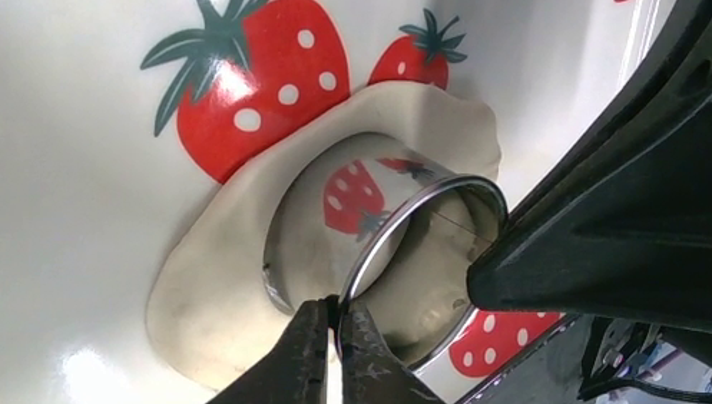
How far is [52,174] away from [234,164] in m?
0.04

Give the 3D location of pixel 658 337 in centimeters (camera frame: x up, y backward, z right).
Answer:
(-9.0, -40.5, 20.0)

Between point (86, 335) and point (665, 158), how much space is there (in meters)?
0.14

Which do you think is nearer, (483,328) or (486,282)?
(486,282)

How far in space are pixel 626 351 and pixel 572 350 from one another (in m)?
0.07

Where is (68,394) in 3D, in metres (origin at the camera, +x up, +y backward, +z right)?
(-0.045, -0.139, -0.067)

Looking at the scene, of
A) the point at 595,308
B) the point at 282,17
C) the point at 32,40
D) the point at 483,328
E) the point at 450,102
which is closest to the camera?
the point at 32,40

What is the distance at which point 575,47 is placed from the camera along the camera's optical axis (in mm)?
221

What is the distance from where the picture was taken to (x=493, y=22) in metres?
0.18

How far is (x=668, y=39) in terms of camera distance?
151mm

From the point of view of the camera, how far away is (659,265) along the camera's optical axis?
6.17 inches

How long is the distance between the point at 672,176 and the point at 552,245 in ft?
0.10

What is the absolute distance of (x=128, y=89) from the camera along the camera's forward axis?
120 mm

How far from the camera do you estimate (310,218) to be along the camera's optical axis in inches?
5.96

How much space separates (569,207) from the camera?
0.495ft

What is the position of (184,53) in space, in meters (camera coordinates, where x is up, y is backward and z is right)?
(0.030, -0.125, -0.035)

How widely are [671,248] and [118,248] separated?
132 millimetres

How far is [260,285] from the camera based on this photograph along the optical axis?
6.29 inches

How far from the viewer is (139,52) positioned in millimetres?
119

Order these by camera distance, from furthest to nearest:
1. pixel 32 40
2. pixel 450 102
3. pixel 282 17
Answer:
pixel 450 102, pixel 282 17, pixel 32 40

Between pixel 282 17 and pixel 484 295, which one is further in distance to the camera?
pixel 484 295

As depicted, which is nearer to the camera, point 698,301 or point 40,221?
point 40,221

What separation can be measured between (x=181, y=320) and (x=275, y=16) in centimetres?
7.5
